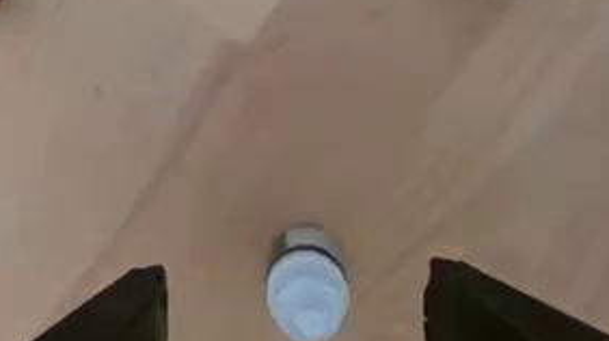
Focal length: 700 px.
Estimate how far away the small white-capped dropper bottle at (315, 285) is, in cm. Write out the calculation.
True size ~ 1.8 cm
Endpoints: (266, 285), (348, 285)
Apparent size = 348 - 266 = 82 px
Distance from the camera = focal length * true size / apparent size = 700 * 1.8 / 82 = 15.4 cm
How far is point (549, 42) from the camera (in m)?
0.177
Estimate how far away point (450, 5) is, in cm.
17.8
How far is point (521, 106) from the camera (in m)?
0.180
